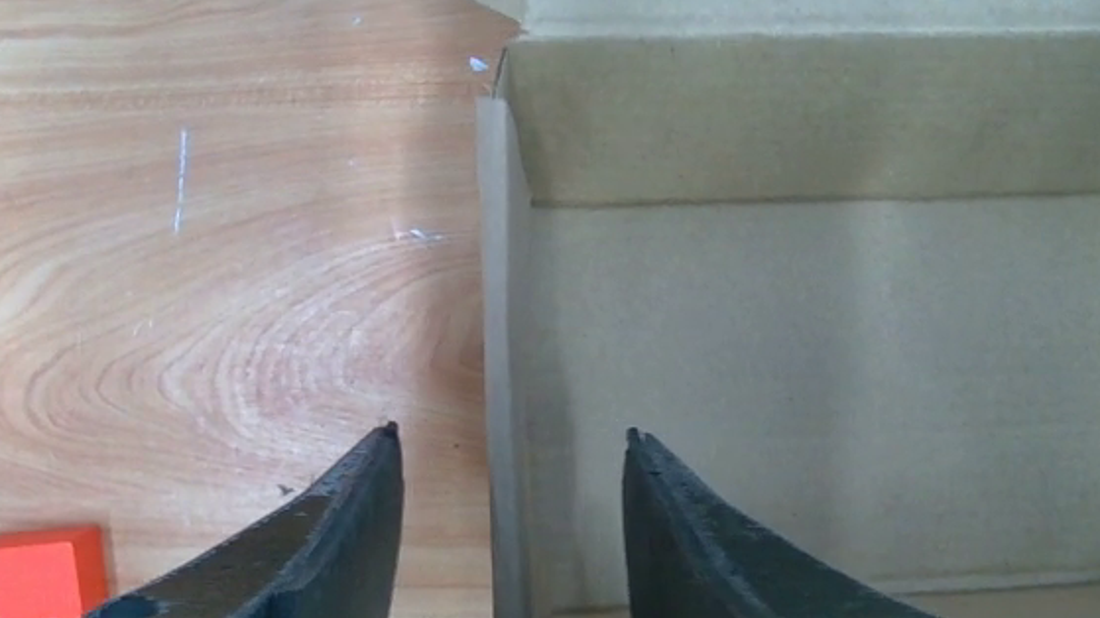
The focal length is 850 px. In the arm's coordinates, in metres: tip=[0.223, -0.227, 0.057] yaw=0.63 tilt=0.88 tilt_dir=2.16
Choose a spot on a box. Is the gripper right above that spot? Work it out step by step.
Box: pixel (908, 117)
Going straight down, the gripper lands at: (502, 422)
Offset right in the image ≈ 0.072 m
Offset up in the image ≈ 0.061 m
Image right, in the arm's axes = (cos(yaw), sin(yaw)) = (cos(0.63), sin(0.63)) = (0.808, 0.589)
Image up, in the arm's axes = (-sin(yaw), cos(yaw)) = (-0.589, 0.808)
Move = offset right · image right + offset up · image up = 0.072 · (0.808, 0.589) + 0.061 · (-0.589, 0.808) = (0.022, 0.092) m
Goal = tip + move = (0.223, -0.227) + (0.022, 0.092) = (0.245, -0.135) m
Length of the move = √(0.022² + 0.092²) = 0.095 m
Lined up (within 0.02 m)? 0.095 ≥ 0.02, so no
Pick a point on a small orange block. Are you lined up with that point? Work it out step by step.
Small orange block: pixel (34, 573)
Going straight down, the gripper lands at: (502, 422)
Offset right in the image ≈ -0.101 m
Offset up in the image ≈ -0.033 m
Image right, in the arm's axes = (cos(yaw), sin(yaw)) = (cos(0.63), sin(0.63)) = (0.808, 0.589)
Image up, in the arm's axes = (-sin(yaw), cos(yaw)) = (-0.589, 0.808)
Move = offset right · image right + offset up · image up = -0.101 · (0.808, 0.589) + (-0.033) · (-0.589, 0.808) = (-0.062, -0.086) m
Goal = tip + move = (0.223, -0.227) + (-0.062, -0.086) = (0.161, -0.313) m
Length of the move = √((-0.062)² + (-0.086)²) = 0.106 m
Lined up (within 0.02 m)? 0.106 ≥ 0.02, so no
